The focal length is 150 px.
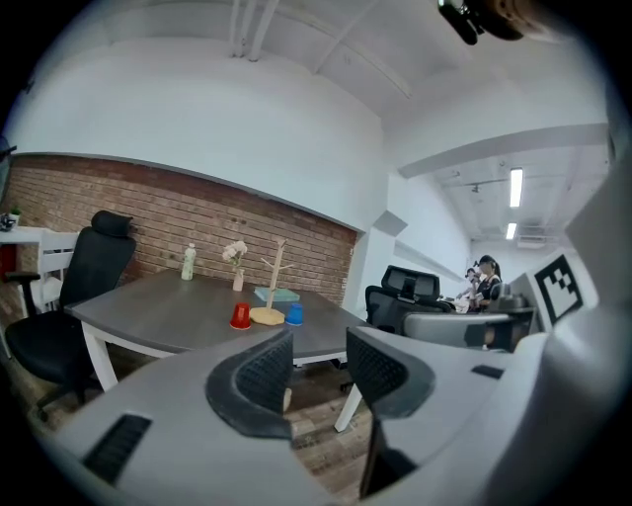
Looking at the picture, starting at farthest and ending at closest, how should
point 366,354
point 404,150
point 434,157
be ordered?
point 404,150 > point 434,157 > point 366,354

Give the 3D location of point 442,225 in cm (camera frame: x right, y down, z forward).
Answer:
(250.4, -54.3, 243.3)

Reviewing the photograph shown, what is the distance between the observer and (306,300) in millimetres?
982

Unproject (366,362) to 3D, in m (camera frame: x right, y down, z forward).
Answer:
(0.033, 0.074, 0.085)

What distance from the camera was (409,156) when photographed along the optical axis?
1.245 metres

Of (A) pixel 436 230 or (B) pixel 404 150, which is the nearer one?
(B) pixel 404 150

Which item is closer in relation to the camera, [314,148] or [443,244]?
[314,148]

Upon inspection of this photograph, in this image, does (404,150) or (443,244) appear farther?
(443,244)

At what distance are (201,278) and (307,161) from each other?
1175mm

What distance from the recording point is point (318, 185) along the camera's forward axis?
115.6cm

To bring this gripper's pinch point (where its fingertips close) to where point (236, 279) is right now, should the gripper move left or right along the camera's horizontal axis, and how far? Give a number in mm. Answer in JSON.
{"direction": "left", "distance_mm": 497}

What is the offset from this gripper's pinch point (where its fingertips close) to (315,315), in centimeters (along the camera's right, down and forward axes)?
(-1.8, 27.9, 64.1)

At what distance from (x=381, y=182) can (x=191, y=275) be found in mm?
1738

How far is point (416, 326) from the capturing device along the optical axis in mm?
112

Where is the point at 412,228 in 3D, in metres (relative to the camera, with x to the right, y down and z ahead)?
(1.294, -0.331, 1.819)

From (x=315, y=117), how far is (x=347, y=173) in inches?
24.88

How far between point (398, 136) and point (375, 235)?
1.276m

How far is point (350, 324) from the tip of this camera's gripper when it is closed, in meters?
0.702

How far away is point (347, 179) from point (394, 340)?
4.709ft

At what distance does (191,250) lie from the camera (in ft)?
2.382

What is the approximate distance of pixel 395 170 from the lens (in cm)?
132.0

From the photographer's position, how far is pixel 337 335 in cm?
57.2

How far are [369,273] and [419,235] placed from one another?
1.206 metres

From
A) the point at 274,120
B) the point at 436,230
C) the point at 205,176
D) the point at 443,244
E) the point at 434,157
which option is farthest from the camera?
the point at 443,244

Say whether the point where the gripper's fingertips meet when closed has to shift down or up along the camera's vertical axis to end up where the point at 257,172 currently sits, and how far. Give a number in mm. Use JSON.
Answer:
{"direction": "up", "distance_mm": 621}

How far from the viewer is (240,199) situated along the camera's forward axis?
39.85 inches

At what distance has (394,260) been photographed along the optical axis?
1.858 meters
